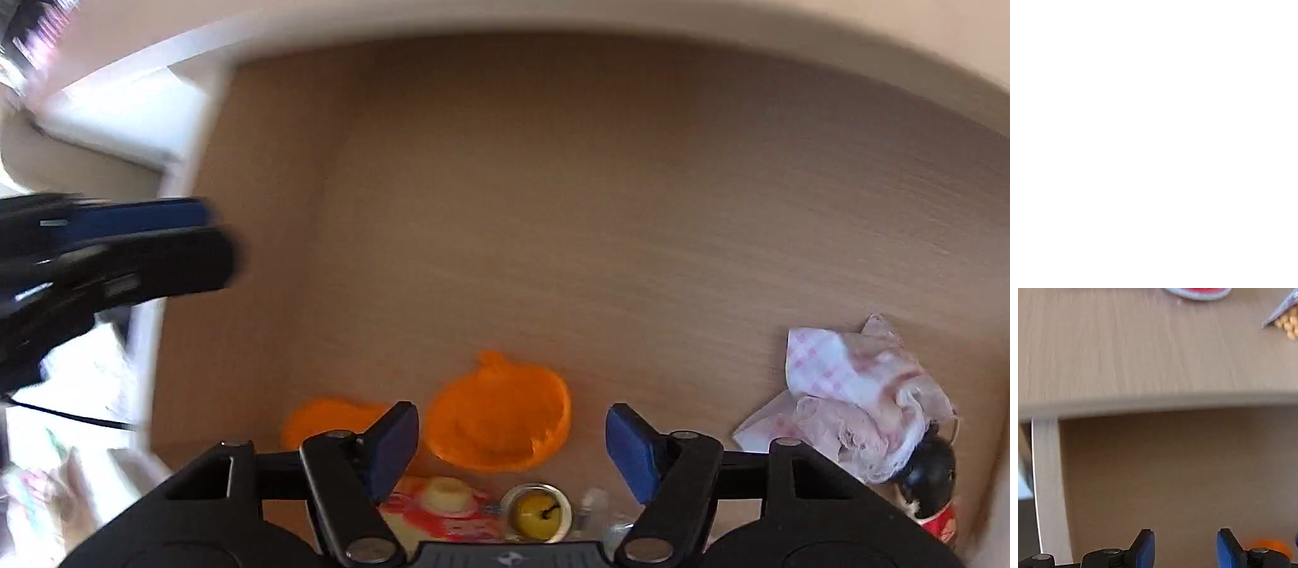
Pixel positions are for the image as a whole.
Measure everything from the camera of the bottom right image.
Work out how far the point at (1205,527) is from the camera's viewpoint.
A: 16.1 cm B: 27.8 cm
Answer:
B
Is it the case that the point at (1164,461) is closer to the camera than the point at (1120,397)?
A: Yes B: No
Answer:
B
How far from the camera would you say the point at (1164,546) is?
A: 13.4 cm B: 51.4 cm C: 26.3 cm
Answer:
C
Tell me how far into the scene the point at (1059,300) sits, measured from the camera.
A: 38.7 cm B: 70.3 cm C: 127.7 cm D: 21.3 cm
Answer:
D
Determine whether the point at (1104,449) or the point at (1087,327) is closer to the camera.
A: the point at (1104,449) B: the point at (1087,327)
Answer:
B
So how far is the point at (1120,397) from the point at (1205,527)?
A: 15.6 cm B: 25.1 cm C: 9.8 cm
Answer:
A
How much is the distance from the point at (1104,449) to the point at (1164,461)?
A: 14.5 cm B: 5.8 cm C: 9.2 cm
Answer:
B
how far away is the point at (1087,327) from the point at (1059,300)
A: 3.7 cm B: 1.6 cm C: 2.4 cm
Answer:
A
